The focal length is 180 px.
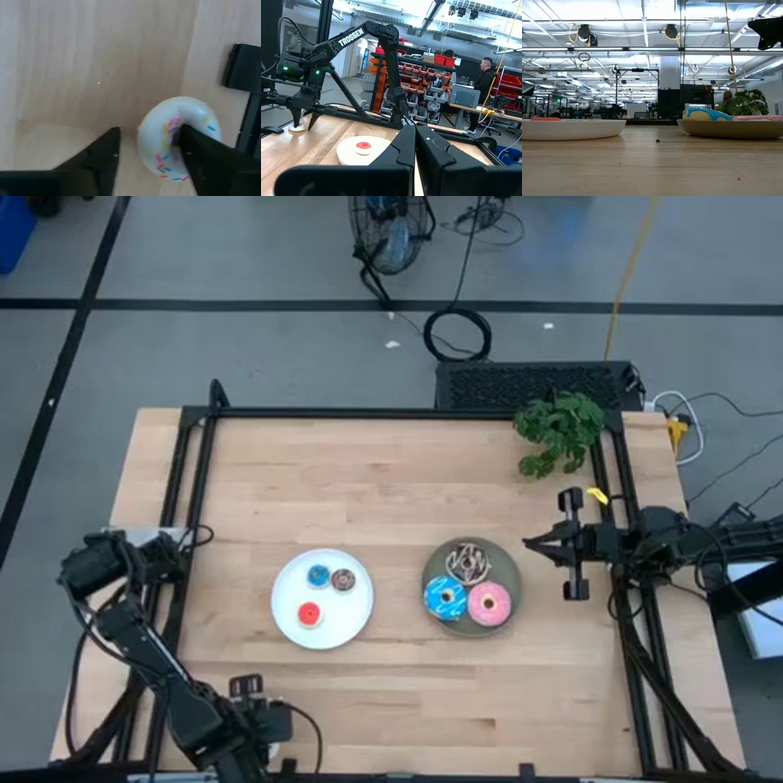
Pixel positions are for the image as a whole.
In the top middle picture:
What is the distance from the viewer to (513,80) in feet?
11.157

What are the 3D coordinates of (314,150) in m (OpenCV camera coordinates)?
(-0.208, 0.141, 0.478)

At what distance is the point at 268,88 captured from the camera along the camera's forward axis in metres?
0.777

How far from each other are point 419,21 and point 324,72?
15.406ft

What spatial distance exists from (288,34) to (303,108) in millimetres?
4863

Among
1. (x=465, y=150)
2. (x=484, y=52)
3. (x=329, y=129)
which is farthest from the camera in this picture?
(x=484, y=52)

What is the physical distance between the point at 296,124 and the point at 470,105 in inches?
80.21

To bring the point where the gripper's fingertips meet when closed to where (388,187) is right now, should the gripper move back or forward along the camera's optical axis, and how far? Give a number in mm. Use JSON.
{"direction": "back", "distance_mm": 73}

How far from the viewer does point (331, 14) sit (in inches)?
27.99

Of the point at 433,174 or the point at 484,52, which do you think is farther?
the point at 484,52

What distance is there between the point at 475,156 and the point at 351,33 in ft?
2.017

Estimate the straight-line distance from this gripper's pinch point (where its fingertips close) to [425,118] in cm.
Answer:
207.5

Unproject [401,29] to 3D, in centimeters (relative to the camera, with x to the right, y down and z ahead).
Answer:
(29.0, -193.5, 497.6)

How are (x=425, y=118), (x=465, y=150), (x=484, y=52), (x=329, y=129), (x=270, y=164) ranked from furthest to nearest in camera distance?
1. (x=484, y=52)
2. (x=425, y=118)
3. (x=465, y=150)
4. (x=329, y=129)
5. (x=270, y=164)

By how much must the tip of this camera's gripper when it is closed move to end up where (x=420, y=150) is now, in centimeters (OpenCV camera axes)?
(0.0, 0.7, -2.2)

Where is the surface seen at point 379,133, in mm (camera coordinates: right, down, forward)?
(-44, 137, 676)

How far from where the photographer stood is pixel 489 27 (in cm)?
431.2

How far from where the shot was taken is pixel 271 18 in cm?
250.8

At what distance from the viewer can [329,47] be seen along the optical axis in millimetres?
541

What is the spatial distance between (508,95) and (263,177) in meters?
3.980

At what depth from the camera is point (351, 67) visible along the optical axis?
4879 millimetres

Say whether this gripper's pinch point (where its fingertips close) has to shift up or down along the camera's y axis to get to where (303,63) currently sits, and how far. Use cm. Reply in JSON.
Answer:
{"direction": "up", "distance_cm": 12.0}

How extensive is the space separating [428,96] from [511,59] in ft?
13.227

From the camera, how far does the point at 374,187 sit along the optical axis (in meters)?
0.036

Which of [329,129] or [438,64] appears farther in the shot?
[438,64]

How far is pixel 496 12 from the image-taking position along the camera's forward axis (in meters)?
3.617

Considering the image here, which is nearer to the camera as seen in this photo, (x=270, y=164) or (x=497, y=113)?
(x=270, y=164)
